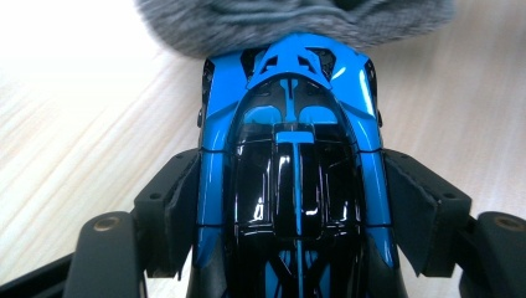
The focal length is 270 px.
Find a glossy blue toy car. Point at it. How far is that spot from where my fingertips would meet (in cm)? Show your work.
Where the fingertips would meet: pixel (286, 167), depth ≈ 11.4 cm
Glossy blue toy car: pixel (294, 239), depth ≈ 6.9 cm
Forward = object depth − fingertip depth = 6.9 − 11.4 = -4.5 cm
Right of the fingertips ≈ -0.2 cm
Down from the fingertips ≈ 1.5 cm
Distance = √(forward² + right² + down²) = √((-4.5)² + (-0.2)² + 1.5²) = 4.7 cm
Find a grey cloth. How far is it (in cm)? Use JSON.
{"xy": [207, 27], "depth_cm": 9.0}
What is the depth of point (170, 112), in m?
0.175
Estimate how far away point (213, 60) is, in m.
0.094
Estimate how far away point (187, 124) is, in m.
0.170
